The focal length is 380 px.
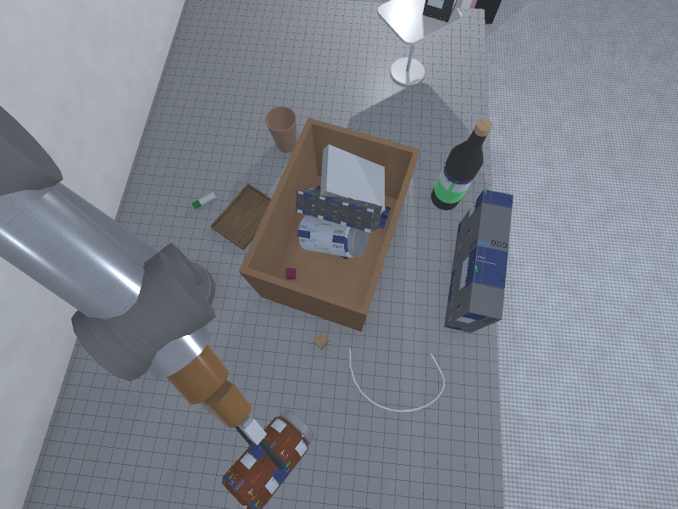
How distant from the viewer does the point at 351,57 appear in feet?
3.902

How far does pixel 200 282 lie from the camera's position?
82.9 cm

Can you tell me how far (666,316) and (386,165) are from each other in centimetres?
150.5

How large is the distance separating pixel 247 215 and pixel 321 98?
43.2 centimetres

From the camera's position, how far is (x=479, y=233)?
78.4 cm

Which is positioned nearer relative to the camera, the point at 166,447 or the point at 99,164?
the point at 166,447

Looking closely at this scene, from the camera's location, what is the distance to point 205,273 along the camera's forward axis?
922 mm

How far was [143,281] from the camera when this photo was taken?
17.23 inches

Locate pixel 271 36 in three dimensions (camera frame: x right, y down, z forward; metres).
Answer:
(-0.217, -0.703, 1.221)

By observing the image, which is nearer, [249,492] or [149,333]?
[149,333]

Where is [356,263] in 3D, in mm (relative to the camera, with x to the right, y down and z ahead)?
(44, 23, 961)

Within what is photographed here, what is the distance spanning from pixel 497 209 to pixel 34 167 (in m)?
0.766

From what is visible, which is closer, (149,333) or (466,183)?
(149,333)

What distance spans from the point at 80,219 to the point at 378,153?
614 mm

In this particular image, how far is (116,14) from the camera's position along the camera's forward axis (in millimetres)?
945

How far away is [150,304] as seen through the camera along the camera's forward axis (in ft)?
1.411

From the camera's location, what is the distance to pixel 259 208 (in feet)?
3.329
